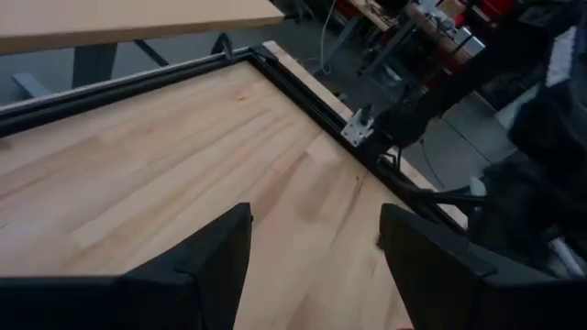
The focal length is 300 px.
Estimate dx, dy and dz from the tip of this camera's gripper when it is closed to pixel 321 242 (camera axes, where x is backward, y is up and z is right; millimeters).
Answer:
(-377, -103, 32)

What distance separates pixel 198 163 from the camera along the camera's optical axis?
44.6 centimetres

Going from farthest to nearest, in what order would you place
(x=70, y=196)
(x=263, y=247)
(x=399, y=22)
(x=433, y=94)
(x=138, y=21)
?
(x=399, y=22), (x=433, y=94), (x=138, y=21), (x=263, y=247), (x=70, y=196)

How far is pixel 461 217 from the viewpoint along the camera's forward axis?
0.804 meters

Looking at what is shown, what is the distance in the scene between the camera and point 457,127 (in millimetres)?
4038

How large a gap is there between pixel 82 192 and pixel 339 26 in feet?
12.993

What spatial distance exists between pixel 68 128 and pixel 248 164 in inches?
9.79

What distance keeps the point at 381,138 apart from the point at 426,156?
8.924ft

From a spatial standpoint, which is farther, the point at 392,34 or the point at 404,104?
the point at 392,34

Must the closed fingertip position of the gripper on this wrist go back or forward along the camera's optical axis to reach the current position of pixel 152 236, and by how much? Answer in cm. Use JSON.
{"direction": "forward", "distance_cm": 23.5}

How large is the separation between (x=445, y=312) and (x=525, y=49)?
515 mm

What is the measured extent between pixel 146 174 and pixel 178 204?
5.8cm

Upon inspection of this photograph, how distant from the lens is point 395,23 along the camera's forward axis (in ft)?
9.248

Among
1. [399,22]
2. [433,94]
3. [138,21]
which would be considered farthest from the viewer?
[399,22]

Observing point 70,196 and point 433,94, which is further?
point 433,94

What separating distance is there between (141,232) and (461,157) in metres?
4.001

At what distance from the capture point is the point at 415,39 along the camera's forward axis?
3414 mm

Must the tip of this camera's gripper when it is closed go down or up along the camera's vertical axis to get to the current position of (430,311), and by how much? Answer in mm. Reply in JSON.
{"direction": "down", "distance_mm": 18}

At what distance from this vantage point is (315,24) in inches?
153.20

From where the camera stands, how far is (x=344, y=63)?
3544mm

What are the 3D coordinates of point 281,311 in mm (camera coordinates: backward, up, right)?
(-376, -182, -19)

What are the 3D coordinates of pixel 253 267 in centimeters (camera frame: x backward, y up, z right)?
(-39.2, -13.1, -5.6)

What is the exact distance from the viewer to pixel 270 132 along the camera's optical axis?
0.590 m

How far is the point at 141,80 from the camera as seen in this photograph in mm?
469

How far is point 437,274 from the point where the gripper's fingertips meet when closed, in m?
0.045

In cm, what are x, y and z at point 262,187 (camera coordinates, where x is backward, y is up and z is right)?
(-48.9, -3.2, -5.4)
